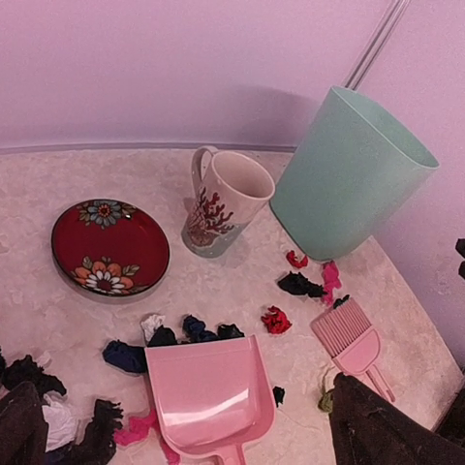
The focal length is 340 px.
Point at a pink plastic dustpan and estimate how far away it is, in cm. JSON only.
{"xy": [211, 387], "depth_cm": 35.7}
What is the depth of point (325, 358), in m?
0.456
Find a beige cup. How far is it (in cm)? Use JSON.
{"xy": [238, 173], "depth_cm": 47.8}
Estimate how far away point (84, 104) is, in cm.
54.5
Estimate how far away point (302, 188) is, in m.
0.562
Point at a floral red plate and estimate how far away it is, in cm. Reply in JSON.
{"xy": [109, 246], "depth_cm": 45.4}
